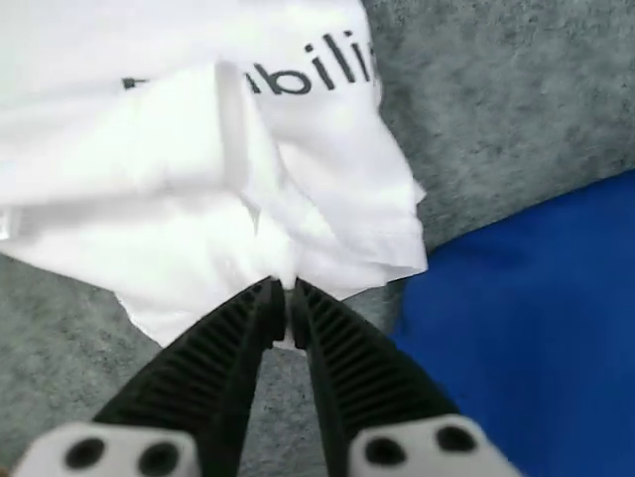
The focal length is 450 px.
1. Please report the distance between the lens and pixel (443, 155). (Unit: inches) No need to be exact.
Approximately 7in.
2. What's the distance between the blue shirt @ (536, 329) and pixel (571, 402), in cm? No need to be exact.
Approximately 4cm.
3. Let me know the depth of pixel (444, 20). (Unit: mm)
Approximately 156mm.
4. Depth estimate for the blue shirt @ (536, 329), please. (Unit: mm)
Approximately 174mm.
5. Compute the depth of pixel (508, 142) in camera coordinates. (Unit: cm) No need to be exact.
Approximately 17cm.
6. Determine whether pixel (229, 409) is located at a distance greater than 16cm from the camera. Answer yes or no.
No.
